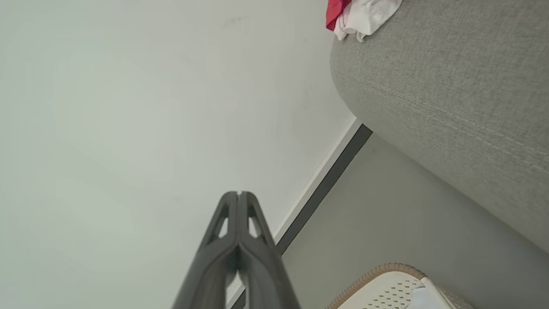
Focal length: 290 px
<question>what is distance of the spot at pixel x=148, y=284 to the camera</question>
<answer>Somewhere near 78.4 centimetres.</answer>
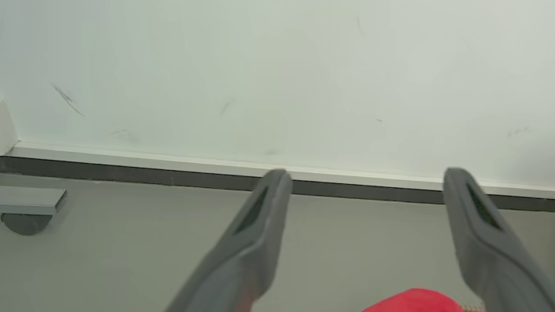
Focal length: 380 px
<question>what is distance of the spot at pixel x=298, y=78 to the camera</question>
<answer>Somewhere near 67.1 centimetres.</answer>
